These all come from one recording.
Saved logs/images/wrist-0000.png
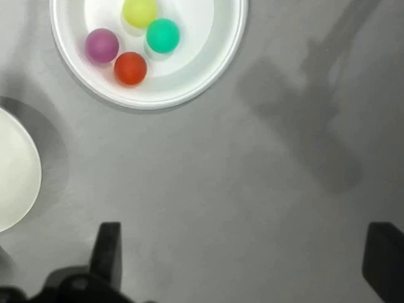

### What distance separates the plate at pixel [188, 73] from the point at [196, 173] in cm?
14.0

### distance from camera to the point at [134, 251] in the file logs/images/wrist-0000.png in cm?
65.2

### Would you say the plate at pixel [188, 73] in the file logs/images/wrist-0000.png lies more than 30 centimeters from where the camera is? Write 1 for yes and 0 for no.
1

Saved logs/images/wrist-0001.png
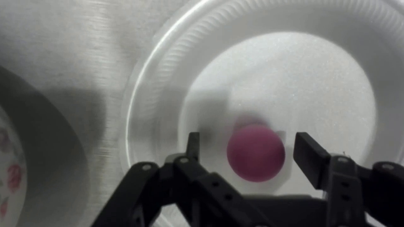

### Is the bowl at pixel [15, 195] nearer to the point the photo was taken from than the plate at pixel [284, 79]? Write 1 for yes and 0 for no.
1

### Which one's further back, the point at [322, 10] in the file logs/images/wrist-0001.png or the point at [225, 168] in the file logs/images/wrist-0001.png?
point at [225, 168] in the file logs/images/wrist-0001.png

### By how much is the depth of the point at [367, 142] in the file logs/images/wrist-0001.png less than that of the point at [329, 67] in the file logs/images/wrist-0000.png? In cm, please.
42.3

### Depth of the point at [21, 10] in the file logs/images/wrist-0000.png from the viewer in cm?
51.3

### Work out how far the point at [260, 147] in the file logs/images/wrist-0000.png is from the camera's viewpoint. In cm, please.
63.3

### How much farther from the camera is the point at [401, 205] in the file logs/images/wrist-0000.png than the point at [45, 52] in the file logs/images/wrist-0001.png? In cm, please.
54.9

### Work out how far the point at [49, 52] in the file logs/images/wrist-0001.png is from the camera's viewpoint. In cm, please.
15.9

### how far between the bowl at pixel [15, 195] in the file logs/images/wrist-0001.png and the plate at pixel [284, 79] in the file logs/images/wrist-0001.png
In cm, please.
18.4

